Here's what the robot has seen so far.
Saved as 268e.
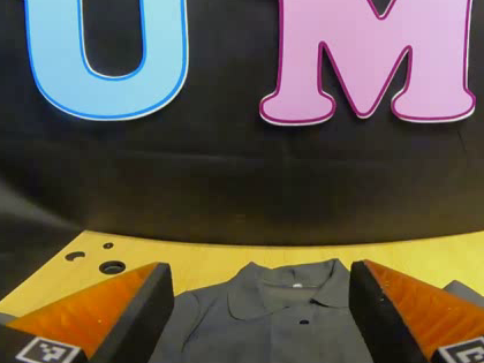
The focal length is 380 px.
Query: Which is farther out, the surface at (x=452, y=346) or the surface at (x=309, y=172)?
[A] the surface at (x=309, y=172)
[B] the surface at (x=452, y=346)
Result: A
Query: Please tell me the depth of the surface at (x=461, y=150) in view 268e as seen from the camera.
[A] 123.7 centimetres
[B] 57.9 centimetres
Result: B
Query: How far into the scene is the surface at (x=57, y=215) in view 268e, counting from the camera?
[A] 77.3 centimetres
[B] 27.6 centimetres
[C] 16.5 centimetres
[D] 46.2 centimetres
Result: A
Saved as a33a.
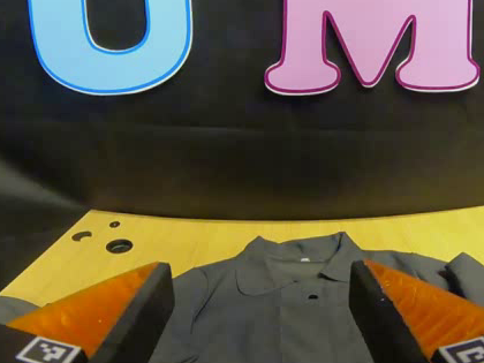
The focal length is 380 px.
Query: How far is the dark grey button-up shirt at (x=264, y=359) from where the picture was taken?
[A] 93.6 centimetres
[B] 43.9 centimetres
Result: B
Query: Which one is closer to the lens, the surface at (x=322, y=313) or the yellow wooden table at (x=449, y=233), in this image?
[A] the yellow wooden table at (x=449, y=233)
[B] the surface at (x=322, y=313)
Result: B
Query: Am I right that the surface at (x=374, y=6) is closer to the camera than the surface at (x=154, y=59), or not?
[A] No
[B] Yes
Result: B
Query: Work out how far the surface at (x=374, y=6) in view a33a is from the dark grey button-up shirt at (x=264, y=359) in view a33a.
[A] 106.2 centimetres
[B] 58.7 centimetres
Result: B
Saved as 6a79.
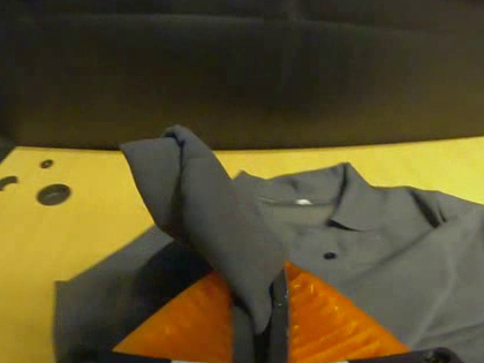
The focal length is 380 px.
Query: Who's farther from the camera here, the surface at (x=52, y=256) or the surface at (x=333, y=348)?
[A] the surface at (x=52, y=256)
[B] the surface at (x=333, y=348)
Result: A
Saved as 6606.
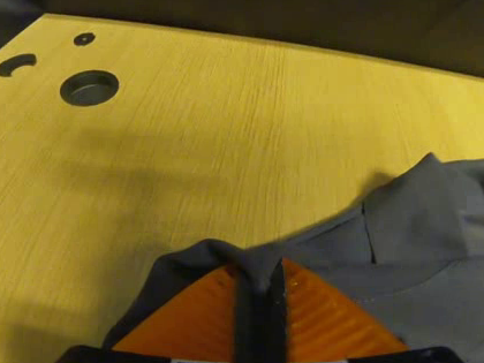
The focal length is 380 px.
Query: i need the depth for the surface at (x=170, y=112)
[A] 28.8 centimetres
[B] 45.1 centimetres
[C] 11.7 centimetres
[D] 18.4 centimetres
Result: A
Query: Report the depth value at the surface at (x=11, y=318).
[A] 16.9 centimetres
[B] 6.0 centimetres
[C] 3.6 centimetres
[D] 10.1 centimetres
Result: A
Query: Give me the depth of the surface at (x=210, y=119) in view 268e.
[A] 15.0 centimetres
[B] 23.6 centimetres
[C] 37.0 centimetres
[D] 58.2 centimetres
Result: D
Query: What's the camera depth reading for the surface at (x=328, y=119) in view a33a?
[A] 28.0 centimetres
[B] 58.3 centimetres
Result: B
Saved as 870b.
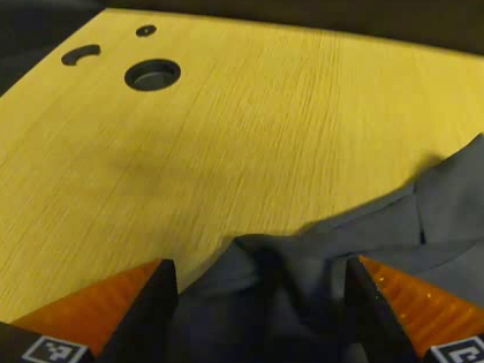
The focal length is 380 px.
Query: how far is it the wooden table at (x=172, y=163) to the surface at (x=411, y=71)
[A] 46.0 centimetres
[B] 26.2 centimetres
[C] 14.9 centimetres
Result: B
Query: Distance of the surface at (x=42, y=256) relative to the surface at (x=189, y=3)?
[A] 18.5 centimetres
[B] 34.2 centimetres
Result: B
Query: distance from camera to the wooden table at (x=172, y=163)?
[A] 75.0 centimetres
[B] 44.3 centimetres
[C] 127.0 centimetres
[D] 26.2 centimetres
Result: D
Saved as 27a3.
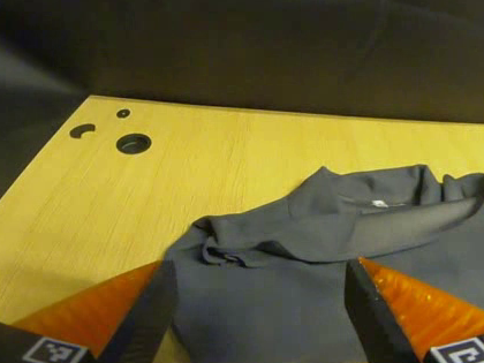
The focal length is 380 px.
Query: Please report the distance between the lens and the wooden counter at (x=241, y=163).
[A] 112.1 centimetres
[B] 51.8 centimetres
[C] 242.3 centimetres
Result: B
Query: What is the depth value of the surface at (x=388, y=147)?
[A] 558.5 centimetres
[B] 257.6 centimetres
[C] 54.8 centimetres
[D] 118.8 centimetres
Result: C
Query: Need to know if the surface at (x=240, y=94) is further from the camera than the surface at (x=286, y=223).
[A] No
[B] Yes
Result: B
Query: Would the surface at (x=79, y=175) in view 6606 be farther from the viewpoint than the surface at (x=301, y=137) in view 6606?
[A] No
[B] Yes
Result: A
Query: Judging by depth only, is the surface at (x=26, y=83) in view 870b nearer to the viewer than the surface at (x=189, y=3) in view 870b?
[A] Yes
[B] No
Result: A
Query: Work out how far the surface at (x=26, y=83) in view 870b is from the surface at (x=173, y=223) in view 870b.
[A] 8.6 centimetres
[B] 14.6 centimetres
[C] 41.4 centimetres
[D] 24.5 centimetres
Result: D
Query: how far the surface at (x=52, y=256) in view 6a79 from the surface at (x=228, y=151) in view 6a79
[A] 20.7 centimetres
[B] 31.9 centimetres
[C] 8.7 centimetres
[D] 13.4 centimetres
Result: B
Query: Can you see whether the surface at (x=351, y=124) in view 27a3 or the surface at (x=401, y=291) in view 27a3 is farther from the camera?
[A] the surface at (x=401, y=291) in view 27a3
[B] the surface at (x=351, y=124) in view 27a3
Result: B
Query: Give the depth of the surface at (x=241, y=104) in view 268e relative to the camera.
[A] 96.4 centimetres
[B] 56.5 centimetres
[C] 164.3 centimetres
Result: B
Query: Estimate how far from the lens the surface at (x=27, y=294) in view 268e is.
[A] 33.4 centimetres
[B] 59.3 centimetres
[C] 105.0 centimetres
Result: B
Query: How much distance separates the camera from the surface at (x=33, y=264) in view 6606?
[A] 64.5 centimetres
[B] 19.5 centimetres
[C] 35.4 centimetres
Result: B
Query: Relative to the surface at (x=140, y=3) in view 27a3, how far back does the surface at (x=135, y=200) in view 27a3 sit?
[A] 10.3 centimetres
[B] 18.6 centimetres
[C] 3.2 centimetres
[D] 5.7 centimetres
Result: A
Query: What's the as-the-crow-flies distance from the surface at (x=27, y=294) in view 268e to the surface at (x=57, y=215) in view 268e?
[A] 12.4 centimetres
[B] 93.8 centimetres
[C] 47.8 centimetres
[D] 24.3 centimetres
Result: D
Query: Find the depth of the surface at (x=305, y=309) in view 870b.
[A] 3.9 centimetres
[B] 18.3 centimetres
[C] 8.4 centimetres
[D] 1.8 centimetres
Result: B
